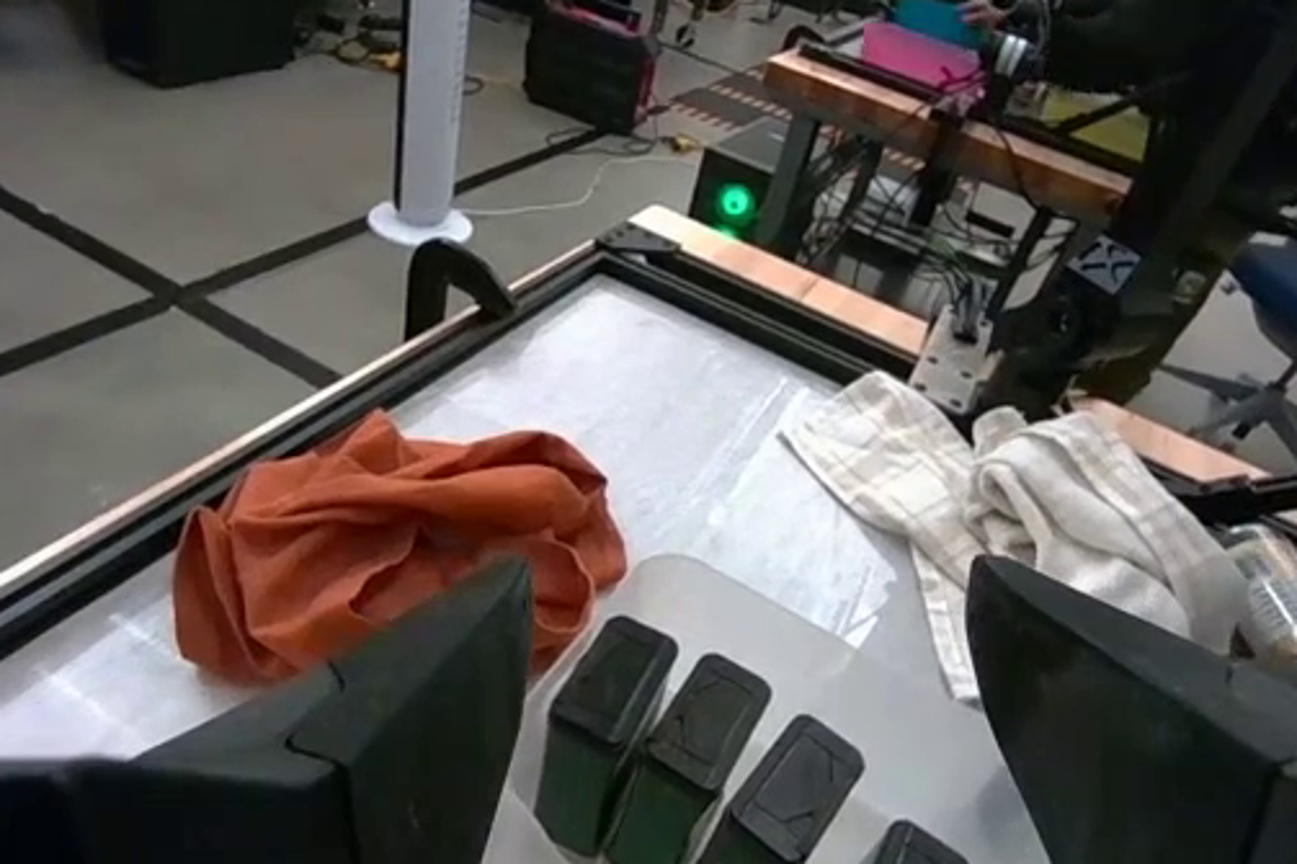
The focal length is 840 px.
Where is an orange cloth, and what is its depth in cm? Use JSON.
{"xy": [382, 540], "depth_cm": 37.9}
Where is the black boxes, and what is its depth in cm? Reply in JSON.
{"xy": [705, 754], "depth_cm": 29.6}
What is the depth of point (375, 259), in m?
2.36
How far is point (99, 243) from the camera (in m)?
2.11
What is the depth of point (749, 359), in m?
0.69
